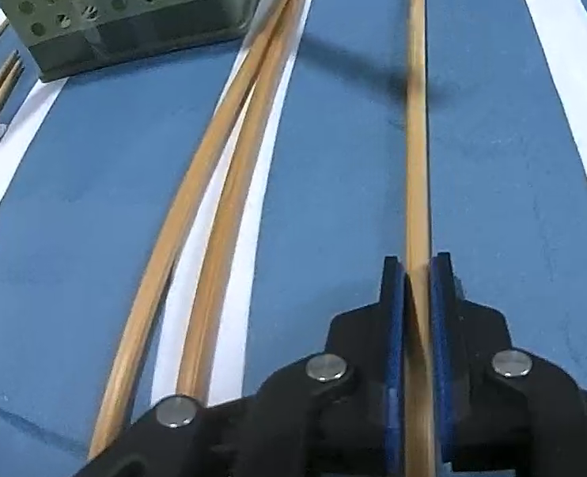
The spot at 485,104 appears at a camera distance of 16 centimetres.
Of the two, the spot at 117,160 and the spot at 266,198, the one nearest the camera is the spot at 266,198.
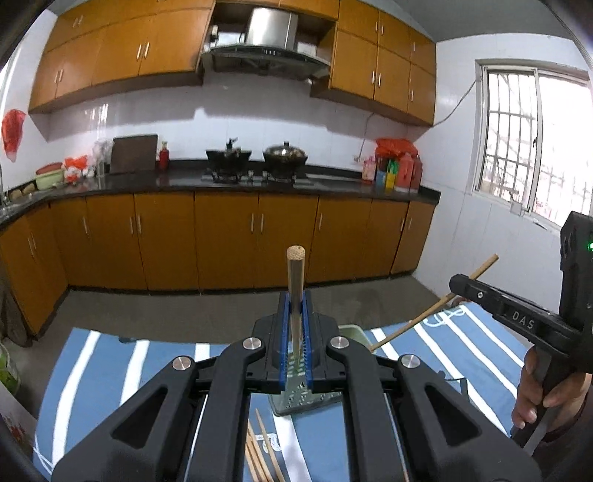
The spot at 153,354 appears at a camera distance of 34 centimetres.
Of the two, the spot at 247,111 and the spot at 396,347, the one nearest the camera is the spot at 396,347.
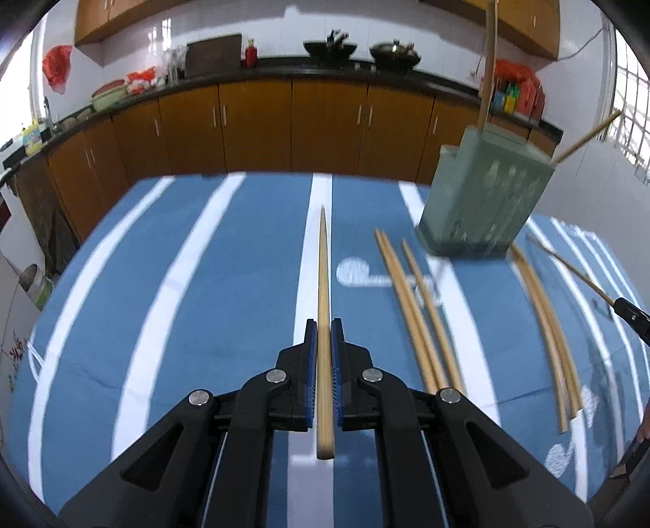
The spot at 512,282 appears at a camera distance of 24 centimetres.
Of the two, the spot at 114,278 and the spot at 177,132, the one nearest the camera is the spot at 114,278.
